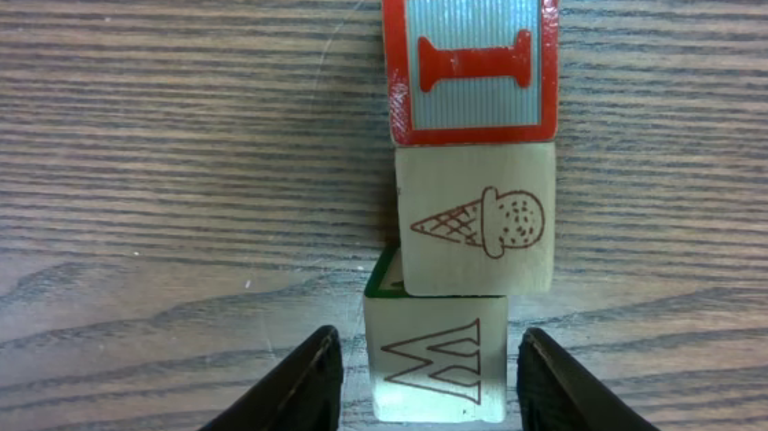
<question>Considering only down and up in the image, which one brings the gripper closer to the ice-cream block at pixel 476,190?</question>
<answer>up</answer>
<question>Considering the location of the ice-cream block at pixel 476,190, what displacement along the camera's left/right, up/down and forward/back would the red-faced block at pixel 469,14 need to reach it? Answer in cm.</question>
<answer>0.2 right, 3.0 down, 0.7 forward</answer>
